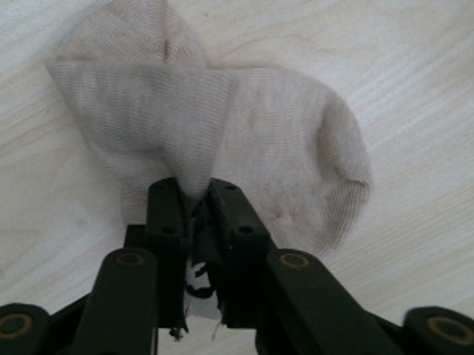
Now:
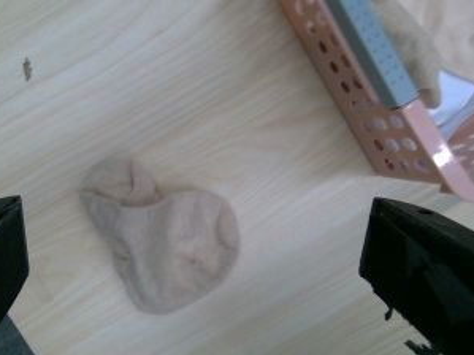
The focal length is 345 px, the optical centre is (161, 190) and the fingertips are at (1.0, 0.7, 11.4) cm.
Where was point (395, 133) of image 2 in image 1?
out of view
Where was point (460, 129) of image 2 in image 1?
out of view
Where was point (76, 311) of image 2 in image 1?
[49, 293]
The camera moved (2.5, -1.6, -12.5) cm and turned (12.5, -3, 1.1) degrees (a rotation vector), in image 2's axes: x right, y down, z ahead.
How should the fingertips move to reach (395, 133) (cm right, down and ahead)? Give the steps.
In image 1: out of view, so can't triangulate
Depth ≈ 20.5 cm
Right of the camera = (x - centre x) × depth / focal length = (395 - 161) × 20.5 / 345 = 13.9 cm
Down from the camera = (y - centre y) × depth / focal length = (133 - 190) × 20.5 / 345 = -3.4 cm
Offset = (right, down, depth) - fingertips = (13.9, -3.4, 20.5) - (1.0, 0.7, 11.4) = (12.9, -4.1, 9.1) cm
Between the fingers? no
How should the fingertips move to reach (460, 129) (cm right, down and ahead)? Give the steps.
In image 1: out of view, so can't triangulate
Depth ≈ 24.1 cm
Right of the camera ≈ 21.1 cm
Down from the camera ≈ -4.3 cm
Offset = (right, down, depth) - fingertips = (21.1, -4.3, 24.1) - (1.0, 0.7, 11.4) = (20.1, -5.0, 12.7) cm
Between the fingers? no
